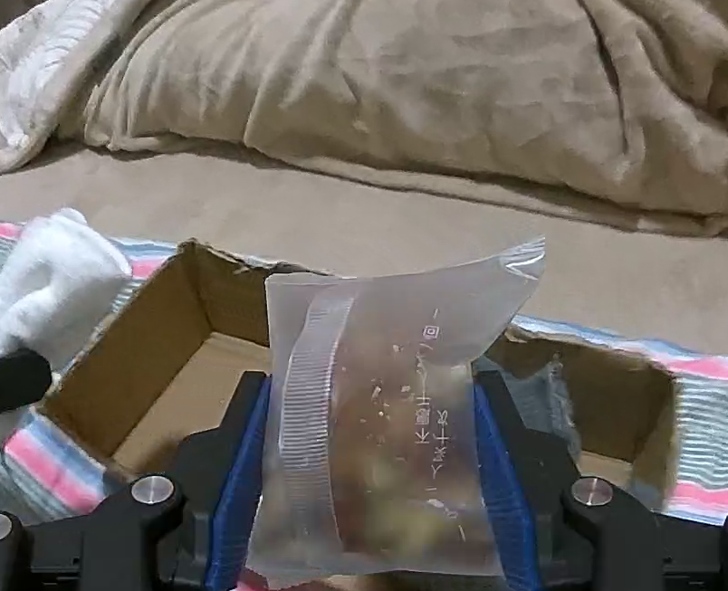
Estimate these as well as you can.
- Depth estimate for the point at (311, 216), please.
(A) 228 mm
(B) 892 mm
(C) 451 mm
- (C)
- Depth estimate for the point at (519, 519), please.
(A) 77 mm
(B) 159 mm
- (A)
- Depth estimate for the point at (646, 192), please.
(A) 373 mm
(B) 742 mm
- (A)
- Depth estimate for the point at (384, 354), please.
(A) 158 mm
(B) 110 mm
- (B)
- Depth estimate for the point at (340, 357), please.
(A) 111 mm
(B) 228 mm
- (A)
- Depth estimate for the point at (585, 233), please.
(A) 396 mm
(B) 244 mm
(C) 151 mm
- (A)
